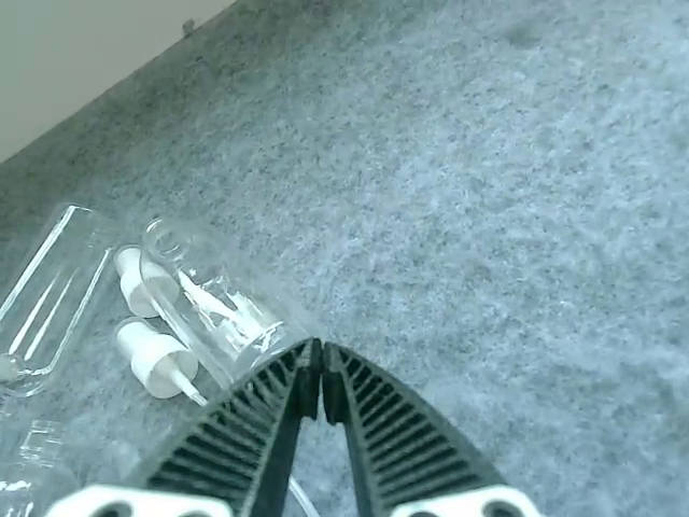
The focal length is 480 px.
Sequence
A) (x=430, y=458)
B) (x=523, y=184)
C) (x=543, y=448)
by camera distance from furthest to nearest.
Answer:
(x=523, y=184)
(x=543, y=448)
(x=430, y=458)

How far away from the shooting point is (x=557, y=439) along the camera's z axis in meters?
0.148

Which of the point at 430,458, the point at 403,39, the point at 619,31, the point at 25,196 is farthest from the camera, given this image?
the point at 25,196

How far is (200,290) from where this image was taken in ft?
0.779

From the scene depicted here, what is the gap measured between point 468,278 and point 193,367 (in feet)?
0.411

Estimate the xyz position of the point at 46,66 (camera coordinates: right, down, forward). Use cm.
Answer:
(-22.9, -14.3, 35.9)

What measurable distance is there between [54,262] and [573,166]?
29.3 centimetres

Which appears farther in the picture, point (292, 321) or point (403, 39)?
point (403, 39)

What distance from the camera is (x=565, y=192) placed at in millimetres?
188

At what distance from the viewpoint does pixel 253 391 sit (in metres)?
0.106

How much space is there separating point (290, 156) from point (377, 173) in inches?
2.26

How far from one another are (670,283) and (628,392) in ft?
0.128

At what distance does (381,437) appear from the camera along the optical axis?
0.091 m

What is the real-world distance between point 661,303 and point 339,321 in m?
0.113

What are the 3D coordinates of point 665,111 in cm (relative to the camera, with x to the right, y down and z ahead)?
(12.0, -5.7, 18.8)

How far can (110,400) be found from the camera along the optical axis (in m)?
0.226

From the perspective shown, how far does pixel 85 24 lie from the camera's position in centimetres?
35.0

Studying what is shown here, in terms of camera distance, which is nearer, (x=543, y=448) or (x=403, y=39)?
(x=543, y=448)

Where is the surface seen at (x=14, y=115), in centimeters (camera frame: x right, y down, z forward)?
(-26.4, -11.0, 37.4)

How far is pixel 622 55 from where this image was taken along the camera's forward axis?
210 millimetres

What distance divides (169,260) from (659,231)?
0.732 ft

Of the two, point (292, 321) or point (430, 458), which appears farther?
point (292, 321)

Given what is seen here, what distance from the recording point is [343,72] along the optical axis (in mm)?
280
